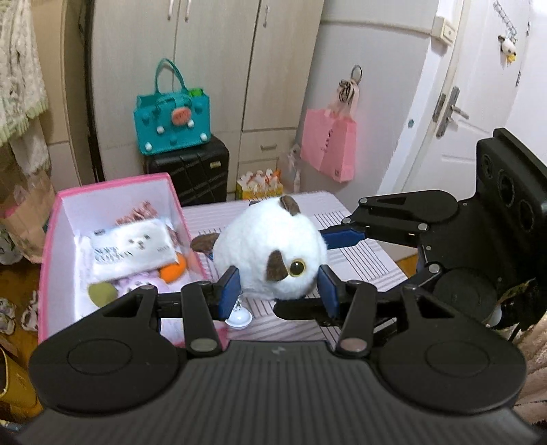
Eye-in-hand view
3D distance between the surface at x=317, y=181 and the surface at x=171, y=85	87.2 centimetres
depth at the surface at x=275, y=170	153.0 centimetres
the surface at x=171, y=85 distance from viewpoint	93.2 centimetres
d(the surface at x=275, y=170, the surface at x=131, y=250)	125.1 centimetres
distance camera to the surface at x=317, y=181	134.4 centimetres
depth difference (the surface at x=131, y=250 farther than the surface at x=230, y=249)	17.9 centimetres
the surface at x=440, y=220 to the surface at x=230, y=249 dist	14.7 centimetres
